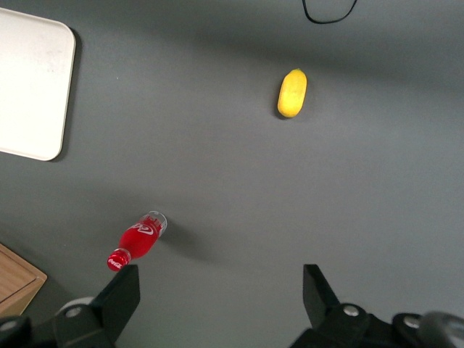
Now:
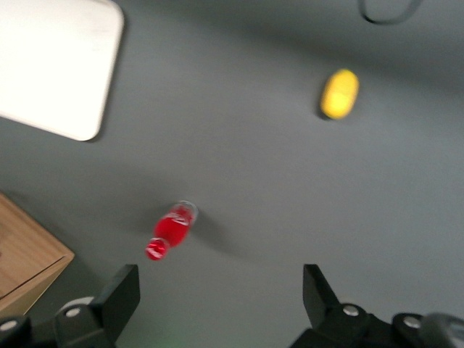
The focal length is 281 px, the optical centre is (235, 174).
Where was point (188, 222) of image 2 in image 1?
[154, 232]
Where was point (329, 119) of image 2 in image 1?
[286, 118]
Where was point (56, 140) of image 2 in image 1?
[20, 162]
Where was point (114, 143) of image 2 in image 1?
[79, 160]
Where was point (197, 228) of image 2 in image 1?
[167, 236]
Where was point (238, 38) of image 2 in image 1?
[190, 48]
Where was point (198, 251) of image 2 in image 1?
[172, 260]
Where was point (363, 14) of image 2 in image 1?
[307, 16]
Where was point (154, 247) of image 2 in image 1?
[113, 258]
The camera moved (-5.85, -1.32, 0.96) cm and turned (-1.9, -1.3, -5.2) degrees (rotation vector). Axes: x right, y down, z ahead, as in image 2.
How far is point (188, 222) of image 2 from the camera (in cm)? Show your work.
In image 1: (154, 232)
Lens distortion: small
Corrected for the turn = (154, 232) rotated by (1.9, 1.3, 5.2) degrees = (157, 215)
Disparity in x = 157 - 188 = -31 px
Pixels from centre = 157 - 235 = -78 px
Depth = (focal length * move right - pixels from centre * move ahead) / disparity = (281 * (-5.85) - (-78) * 0.96) / (-31) = (-1643.85 - (-74.88)) / (-31) = -1568.97 / (-31) = 50.6 cm
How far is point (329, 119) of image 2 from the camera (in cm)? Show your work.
In image 1: (286, 118)
Lens distortion: small
Corrected for the turn = (286, 118) rotated by (1.9, 1.3, 5.2) degrees = (298, 113)
Disparity in x = 298 - 329 = -31 px
Pixels from centre = 298 - 235 = 63 px
Depth = (focal length * move right - pixels from centre * move ahead) / disparity = (281 * (-5.85) - 63 * 0.96) / (-31) = (-1643.85 - 60.48) / (-31) = -1704.33 / (-31) = 55.0 cm
